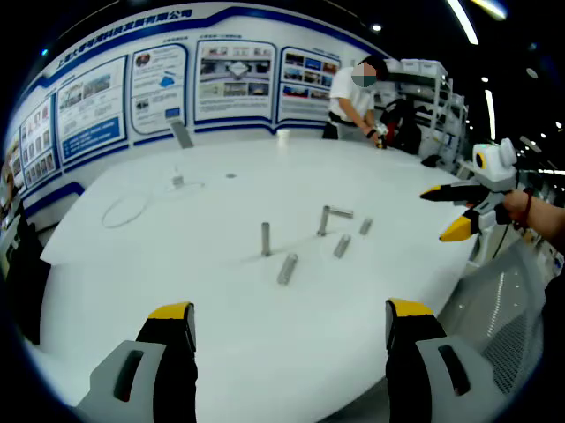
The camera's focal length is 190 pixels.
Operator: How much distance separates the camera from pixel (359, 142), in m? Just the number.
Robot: 1.449
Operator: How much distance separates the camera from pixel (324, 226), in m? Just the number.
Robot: 0.328
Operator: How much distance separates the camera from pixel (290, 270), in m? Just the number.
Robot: 0.262
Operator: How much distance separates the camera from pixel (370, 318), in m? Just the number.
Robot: 0.196
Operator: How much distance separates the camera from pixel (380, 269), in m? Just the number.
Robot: 0.270
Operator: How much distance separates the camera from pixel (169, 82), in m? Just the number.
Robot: 1.327
